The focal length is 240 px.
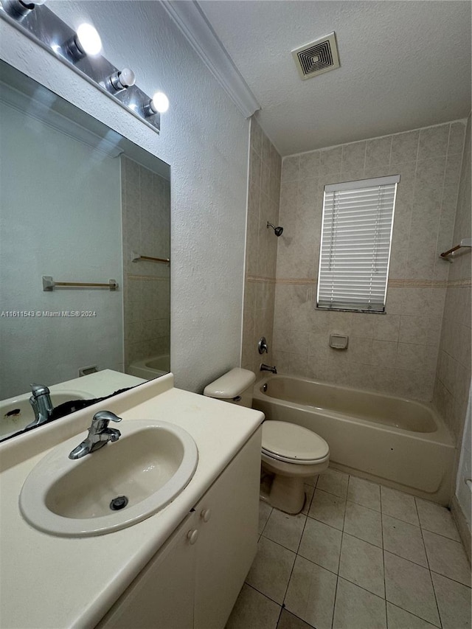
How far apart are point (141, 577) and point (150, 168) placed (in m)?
1.25

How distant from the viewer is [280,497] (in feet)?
4.75

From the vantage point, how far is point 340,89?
1.47 m

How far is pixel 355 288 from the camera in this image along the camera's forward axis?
212 centimetres

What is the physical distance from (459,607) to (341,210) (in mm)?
2413

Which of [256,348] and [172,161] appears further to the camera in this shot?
[256,348]

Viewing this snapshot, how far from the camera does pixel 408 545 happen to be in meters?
1.24

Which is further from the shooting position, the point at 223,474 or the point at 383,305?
the point at 383,305

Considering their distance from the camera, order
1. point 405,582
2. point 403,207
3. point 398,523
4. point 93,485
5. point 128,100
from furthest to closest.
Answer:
point 403,207
point 398,523
point 405,582
point 128,100
point 93,485

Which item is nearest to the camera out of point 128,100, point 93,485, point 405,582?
point 93,485

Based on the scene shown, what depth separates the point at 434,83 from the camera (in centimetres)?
141

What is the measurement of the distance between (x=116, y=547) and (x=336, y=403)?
209 centimetres

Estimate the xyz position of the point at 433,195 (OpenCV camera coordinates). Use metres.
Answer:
(1.50, -0.90, 1.81)

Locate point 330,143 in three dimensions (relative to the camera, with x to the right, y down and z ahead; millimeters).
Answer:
(803, -1462, 2041)

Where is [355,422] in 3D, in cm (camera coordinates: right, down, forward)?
(82, 74, 163)

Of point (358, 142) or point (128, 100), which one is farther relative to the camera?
point (358, 142)

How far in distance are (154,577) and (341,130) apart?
102 inches

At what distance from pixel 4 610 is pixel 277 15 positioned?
197cm

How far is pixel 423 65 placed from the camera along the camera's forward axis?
4.26 ft

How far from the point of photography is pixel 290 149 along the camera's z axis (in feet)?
7.02

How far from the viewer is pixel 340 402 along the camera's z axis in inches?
84.7

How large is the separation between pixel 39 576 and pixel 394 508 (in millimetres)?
1819

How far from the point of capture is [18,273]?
663 millimetres
